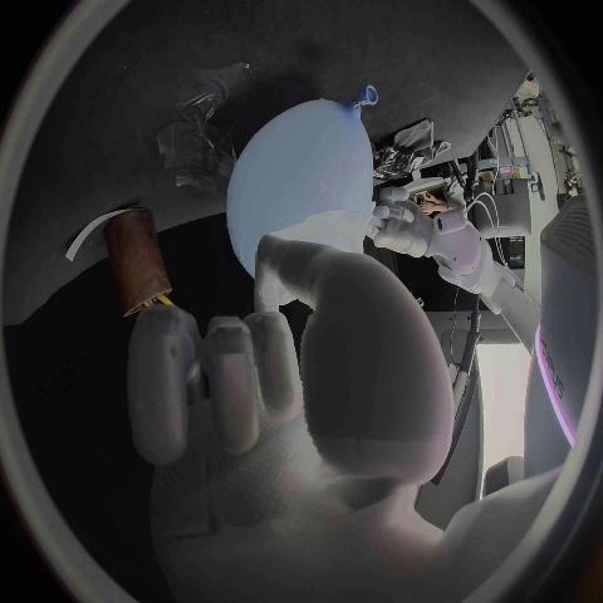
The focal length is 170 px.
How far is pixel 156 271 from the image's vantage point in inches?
7.26

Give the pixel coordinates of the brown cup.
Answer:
(135, 263)

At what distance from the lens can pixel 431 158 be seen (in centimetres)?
28.4

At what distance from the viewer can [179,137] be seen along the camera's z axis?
0.116 metres

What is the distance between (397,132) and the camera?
225mm

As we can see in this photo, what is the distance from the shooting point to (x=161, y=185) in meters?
0.163

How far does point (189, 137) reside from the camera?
12.3 centimetres

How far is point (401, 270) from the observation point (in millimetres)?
2656
